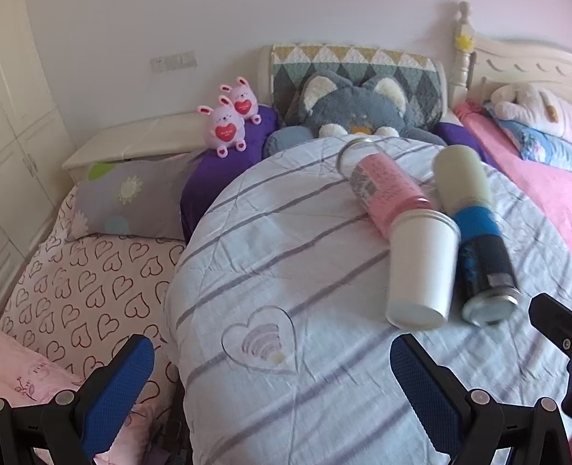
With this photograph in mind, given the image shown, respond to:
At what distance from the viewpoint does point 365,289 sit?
0.261m

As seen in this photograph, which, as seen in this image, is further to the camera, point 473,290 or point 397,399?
point 473,290

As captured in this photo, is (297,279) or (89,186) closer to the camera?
(297,279)

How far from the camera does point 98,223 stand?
0.947 m

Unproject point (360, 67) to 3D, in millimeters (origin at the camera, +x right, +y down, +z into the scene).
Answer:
(285, -620, 914)

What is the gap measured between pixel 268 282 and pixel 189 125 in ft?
3.814

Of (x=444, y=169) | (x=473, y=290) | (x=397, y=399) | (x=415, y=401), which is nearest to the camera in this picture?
(x=415, y=401)

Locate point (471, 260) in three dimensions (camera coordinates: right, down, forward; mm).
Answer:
(174, 22, 225)

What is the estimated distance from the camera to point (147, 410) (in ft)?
1.647

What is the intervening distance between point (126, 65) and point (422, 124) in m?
1.425

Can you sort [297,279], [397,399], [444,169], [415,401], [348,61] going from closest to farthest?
1. [415,401]
2. [397,399]
3. [297,279]
4. [444,169]
5. [348,61]

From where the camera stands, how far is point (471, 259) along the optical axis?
225mm

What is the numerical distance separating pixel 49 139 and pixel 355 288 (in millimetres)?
1959

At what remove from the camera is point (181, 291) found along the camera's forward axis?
0.277 m

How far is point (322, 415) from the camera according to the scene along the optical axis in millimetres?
181

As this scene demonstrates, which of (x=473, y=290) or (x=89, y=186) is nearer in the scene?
(x=473, y=290)

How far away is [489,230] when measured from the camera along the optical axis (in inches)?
9.09

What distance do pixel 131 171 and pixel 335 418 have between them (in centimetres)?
109.5

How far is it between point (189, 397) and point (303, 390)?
10.3 centimetres

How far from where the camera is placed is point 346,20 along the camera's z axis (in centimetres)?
92.3

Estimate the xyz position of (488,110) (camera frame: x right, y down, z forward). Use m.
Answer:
(0.885, -0.549, 0.931)

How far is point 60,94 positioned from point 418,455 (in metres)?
2.132

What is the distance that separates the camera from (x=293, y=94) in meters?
0.982
